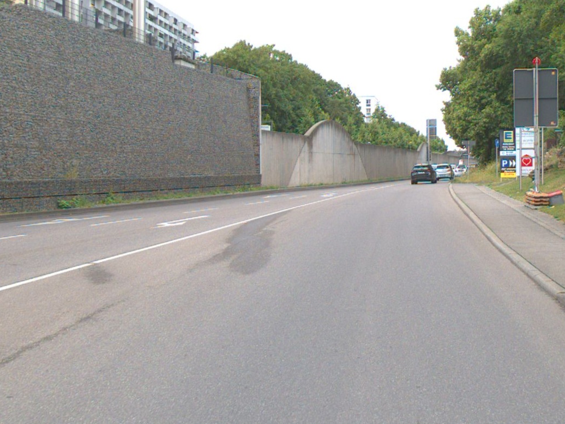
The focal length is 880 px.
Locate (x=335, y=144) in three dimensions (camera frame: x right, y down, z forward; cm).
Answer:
(406, -500, 6786)

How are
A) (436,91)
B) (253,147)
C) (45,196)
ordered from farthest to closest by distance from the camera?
(436,91), (253,147), (45,196)

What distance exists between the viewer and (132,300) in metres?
9.83

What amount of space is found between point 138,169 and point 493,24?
44181 millimetres

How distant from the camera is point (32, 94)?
28.3 metres

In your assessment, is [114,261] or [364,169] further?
[364,169]

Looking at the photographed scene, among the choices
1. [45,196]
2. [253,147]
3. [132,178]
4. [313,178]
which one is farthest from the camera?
[313,178]

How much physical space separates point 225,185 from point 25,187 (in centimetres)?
1774

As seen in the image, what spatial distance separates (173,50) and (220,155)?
213 inches

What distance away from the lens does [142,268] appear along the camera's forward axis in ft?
42.0

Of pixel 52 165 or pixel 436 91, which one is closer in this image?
pixel 52 165

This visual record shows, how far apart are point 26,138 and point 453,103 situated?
50.2 meters

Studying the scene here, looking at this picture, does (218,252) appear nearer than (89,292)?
No

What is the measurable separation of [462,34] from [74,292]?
6408 centimetres

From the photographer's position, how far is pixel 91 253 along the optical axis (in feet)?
48.8

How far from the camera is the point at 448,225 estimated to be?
1991cm

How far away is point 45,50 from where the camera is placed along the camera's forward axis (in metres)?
29.5

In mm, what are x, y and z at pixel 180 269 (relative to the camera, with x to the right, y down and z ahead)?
(-1419, 760, 12608)

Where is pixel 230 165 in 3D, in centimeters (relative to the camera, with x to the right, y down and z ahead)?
(-263, -231, 4563)

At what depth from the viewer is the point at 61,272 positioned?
12.2 m

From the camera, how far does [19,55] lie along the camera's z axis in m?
27.9

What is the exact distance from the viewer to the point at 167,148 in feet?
125

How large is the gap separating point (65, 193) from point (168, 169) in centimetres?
917
